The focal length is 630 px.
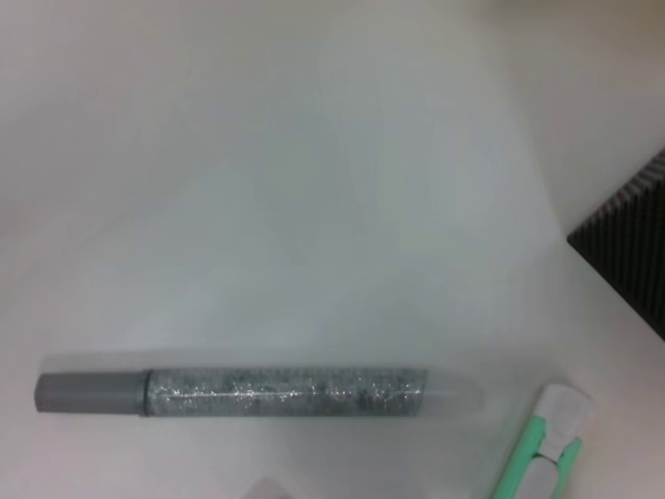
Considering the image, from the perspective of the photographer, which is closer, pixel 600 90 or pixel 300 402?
pixel 300 402

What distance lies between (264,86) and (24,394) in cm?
12.3

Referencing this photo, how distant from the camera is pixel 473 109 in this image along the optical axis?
213 millimetres

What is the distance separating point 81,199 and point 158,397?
7.0cm

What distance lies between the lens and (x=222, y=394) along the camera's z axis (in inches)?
7.22

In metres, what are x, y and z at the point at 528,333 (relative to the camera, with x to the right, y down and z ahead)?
(0.059, 0.026, 0.199)

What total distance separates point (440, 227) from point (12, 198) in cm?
13.8

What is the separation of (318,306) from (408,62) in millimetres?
89

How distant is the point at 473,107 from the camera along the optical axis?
213 mm

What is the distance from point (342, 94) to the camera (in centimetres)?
21.3

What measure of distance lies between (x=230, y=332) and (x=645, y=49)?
170 mm

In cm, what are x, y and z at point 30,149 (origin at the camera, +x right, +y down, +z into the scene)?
(-10.1, -3.3, 20.8)

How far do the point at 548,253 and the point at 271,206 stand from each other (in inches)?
3.57

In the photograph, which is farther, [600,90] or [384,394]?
[600,90]

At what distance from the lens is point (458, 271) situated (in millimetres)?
202

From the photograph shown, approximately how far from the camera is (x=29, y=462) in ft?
0.620

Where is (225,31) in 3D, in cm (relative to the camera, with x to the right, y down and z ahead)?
(-3.9, -7.5, 21.7)

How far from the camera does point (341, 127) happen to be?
0.692 feet

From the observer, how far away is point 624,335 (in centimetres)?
19.9

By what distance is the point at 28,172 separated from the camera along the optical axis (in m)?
0.206
